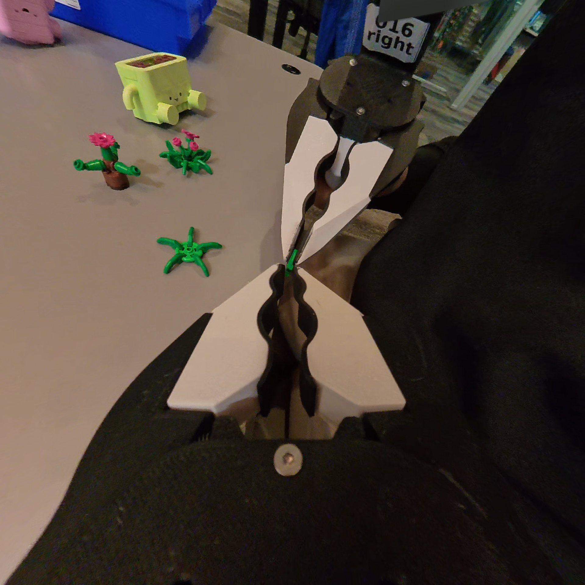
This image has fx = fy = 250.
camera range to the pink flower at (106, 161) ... 0.182 m
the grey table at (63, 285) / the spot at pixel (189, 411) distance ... 0.149 m
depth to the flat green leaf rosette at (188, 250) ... 0.186 m
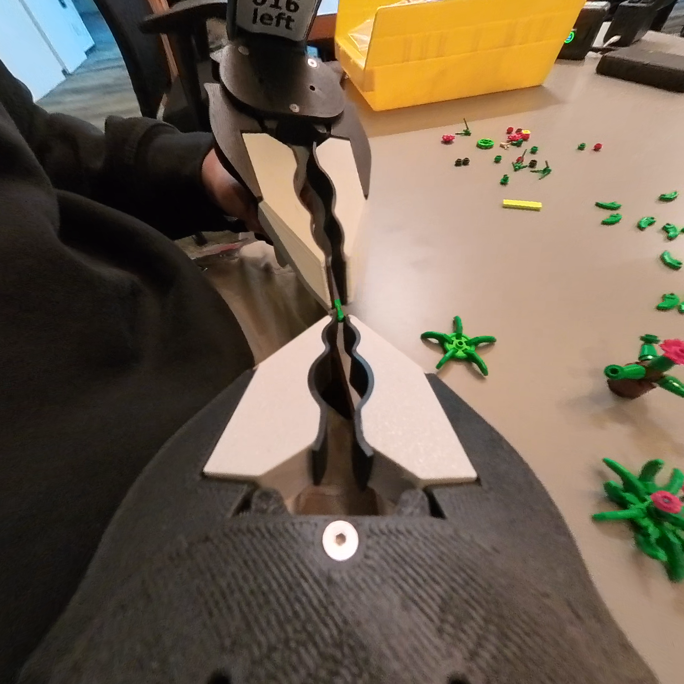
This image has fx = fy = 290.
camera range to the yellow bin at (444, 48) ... 0.371 m
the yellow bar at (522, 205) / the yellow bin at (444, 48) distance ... 0.278 m
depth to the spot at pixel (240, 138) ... 0.150 m
